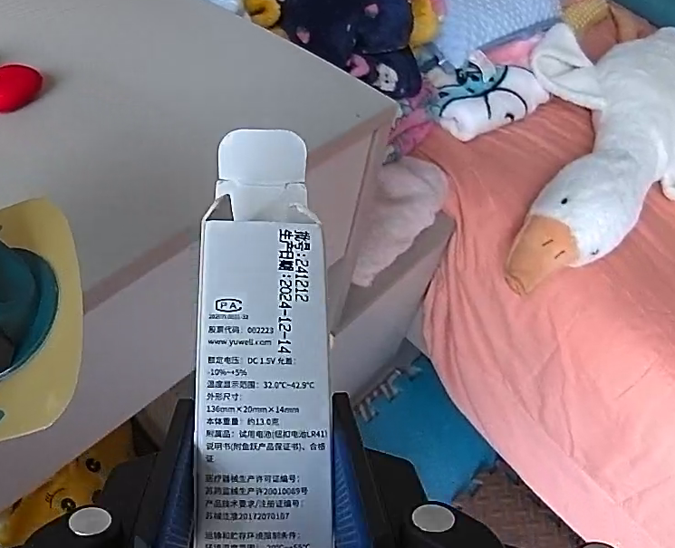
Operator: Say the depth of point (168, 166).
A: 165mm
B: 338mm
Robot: B
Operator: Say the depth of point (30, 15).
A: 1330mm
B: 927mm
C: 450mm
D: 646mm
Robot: C
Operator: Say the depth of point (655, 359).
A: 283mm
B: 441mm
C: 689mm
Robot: C
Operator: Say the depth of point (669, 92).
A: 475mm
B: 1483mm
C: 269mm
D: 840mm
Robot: D
